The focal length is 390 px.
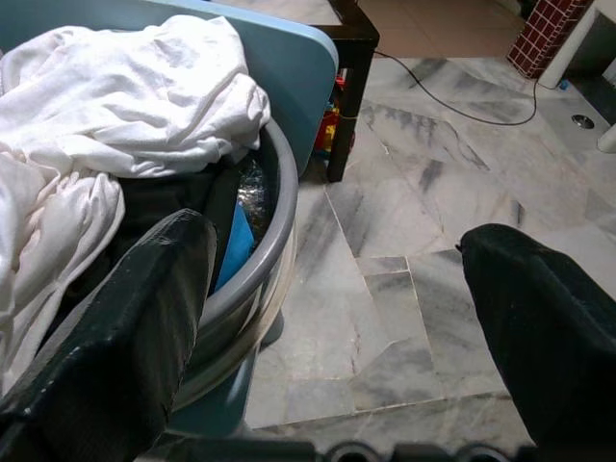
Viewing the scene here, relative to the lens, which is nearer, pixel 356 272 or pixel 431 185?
pixel 356 272

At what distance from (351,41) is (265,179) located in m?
0.568

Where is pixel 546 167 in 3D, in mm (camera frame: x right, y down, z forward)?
(804, -203, 1301)

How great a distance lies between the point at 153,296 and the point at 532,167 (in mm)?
1471

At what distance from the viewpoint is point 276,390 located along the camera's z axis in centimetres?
80.3

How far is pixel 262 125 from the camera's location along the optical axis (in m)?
0.361

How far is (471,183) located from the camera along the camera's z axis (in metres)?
1.211

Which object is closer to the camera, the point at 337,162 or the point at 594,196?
the point at 337,162

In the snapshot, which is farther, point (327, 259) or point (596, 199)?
point (596, 199)

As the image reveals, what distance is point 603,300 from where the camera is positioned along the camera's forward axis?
6.3cm

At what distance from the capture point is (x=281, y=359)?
84.0cm

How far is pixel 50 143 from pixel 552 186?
1389mm

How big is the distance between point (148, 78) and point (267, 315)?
0.803 ft

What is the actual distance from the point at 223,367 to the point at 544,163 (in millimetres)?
1343

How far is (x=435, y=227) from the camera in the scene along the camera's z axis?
42.85 inches

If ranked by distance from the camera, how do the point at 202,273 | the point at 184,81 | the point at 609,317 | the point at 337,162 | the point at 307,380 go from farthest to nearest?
the point at 337,162, the point at 307,380, the point at 184,81, the point at 202,273, the point at 609,317

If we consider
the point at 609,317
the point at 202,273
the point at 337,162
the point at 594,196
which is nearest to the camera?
the point at 609,317

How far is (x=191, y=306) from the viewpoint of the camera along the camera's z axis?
0.081 meters

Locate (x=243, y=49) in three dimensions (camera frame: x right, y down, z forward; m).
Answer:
(-0.070, -0.189, 0.405)

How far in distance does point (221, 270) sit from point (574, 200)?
131.5 cm

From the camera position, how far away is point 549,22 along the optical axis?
151.2cm

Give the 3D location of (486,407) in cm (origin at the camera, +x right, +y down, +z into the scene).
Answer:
(38.1, 38.9, 82.4)

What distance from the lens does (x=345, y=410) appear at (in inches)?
31.22
